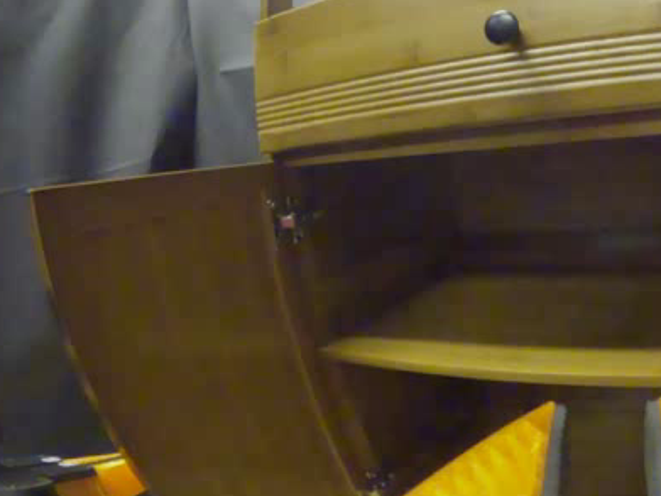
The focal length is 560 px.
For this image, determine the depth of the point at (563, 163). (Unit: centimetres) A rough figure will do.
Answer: roughly 68 centimetres
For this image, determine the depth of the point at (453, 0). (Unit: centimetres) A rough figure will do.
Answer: roughly 38 centimetres
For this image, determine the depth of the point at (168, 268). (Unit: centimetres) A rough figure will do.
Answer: roughly 42 centimetres
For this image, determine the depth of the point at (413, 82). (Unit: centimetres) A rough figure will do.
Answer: roughly 41 centimetres
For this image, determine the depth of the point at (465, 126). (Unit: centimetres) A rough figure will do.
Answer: roughly 39 centimetres
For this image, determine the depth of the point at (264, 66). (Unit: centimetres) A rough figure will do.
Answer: roughly 51 centimetres
